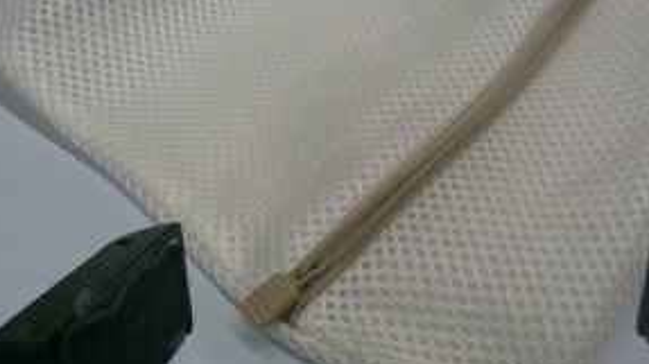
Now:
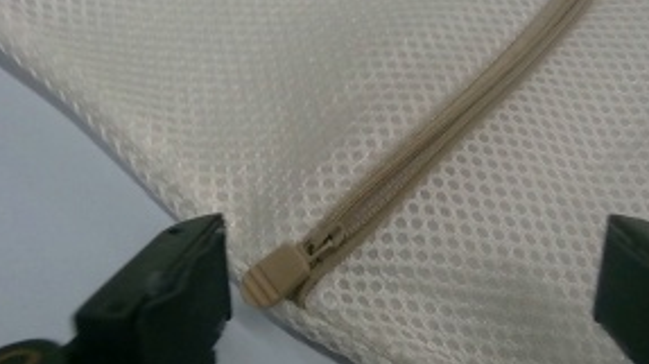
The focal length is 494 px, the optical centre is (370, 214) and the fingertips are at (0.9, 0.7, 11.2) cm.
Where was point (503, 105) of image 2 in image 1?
[470, 147]
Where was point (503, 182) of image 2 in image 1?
[469, 212]
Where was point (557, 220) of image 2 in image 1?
[518, 242]
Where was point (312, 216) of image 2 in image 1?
[303, 250]
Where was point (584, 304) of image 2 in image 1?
[544, 314]
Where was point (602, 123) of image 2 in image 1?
[561, 156]
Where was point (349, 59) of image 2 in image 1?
[337, 120]
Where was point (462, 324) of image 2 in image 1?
[434, 336]
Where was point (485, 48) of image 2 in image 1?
[454, 101]
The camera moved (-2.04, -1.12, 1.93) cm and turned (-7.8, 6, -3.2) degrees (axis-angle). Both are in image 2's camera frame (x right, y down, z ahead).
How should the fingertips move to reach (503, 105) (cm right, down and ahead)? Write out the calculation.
Same point in image 1: (470, 147)
Lens distortion: small
With the camera's turn undone = (470, 147) rotated by (7.8, -6, 3.2) degrees = (425, 83)
Parallax in x = 425 − 503 = -78 px
Pixels from centre = 425 − 370 = 55 px
Depth = (focal length × move right − pixels from centre × move ahead) ÷ parallax = (494 × (-2.04) − 55 × 1.93) ÷ (-78) = (-1007.76 − 106.15) ÷ (-78) = -1113.91 ÷ (-78) = 14.3 cm
Right of the camera = (x − centre x) × depth ÷ focal length = (503 − 370) × 14.3 ÷ 494 = 3.9 cm
Down from the camera = (y − centre y) × depth ÷ focal length = (105 − 214) × 14.3 ÷ 494 = -3.2 cm
Offset = (right, down, depth) − fingertips = (3.9, -3.2, 14.3) − (0.9, 0.7, 11.2) = (3.0, -3.9, 3.1) cm
Would the fingertips close on that exact spot? no
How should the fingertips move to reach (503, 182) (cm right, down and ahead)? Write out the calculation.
Same point in image 1: (469, 212)
Lens distortion: small
With the camera's turn undone = (469, 212) rotated by (7.8, -6, 3.2) degrees = (419, 149)
Parallax in x = 419 − 503 = -84 px
Pixels from centre = 419 − 370 = 49 px
Depth = (focal length × move right − pixels from centre × move ahead) ÷ parallax = (494 × (-2.04) − 49 × 1.93) ÷ (-84) = (-1007.76 − 94.57) ÷ (-84) = -1102.33 ÷ (-84) = 13.1 cm
Right of the camera = (x − centre x) × depth ÷ focal length = (503 − 370) × 13.1 ÷ 494 = 3.5 cm
Down from the camera = (y − centre y) × depth ÷ focal length = (182 − 214) × 13.1 ÷ 494 = -0.8 cm
Offset = (right, down, depth) − fingertips = (3.5, -0.8, 13.1) − (0.9, 0.7, 11.2) = (2.6, -1.5, 1.9) cm
Would the fingertips close on that exact spot? no
